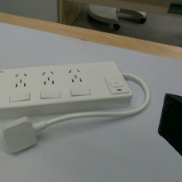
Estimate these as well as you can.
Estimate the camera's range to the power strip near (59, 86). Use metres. 0.269 metres
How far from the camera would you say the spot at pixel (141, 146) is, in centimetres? 24.5 centimetres
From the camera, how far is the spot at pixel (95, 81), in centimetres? 28.6 centimetres
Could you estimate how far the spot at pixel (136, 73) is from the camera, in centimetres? 35.2 centimetres
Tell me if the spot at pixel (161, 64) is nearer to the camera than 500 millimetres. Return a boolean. true
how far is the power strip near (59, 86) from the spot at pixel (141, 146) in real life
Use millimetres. 137 millimetres
